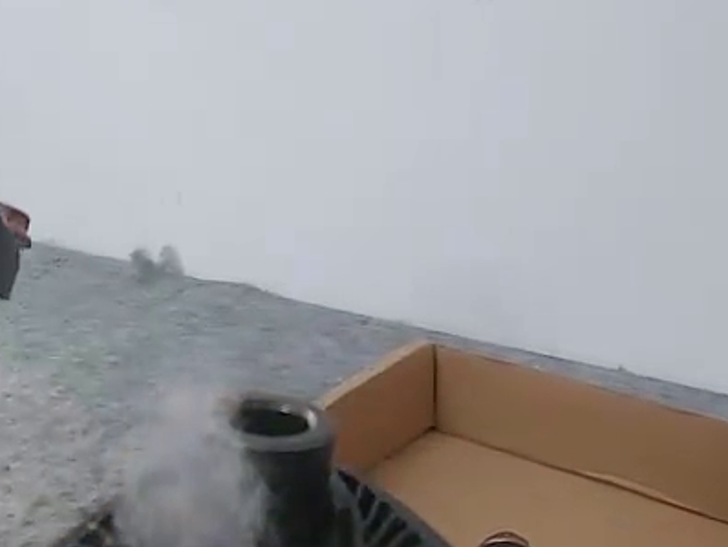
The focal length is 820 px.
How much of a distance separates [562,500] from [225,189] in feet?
0.931

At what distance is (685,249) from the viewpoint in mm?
399

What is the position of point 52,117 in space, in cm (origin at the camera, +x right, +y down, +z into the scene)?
(-20.6, -10.3, 54.0)

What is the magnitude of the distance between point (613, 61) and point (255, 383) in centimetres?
22.1

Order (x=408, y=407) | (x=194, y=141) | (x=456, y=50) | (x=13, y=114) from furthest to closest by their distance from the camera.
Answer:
(x=13, y=114)
(x=194, y=141)
(x=456, y=50)
(x=408, y=407)

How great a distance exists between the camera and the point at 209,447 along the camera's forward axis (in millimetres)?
97

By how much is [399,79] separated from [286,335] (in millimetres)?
146

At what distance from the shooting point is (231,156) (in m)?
0.490

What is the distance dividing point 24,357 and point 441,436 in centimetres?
20.6

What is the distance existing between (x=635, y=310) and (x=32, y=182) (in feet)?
1.312

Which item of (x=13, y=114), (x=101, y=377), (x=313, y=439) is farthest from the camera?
(x=13, y=114)

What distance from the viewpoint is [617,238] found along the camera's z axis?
41.0cm

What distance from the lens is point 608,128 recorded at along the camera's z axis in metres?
0.400

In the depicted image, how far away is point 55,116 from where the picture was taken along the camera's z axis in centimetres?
53.8

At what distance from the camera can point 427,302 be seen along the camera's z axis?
0.461m

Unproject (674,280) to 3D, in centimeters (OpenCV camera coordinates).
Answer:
(14.7, 0.4, 40.4)

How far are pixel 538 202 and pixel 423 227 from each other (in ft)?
0.208

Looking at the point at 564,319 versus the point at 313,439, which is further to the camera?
the point at 564,319

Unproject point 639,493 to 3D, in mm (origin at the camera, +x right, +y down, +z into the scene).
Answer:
(101, 81, 306)

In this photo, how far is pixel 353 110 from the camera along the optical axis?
45.0cm

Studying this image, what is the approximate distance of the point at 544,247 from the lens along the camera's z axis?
42.6cm

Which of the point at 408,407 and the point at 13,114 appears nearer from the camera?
the point at 408,407
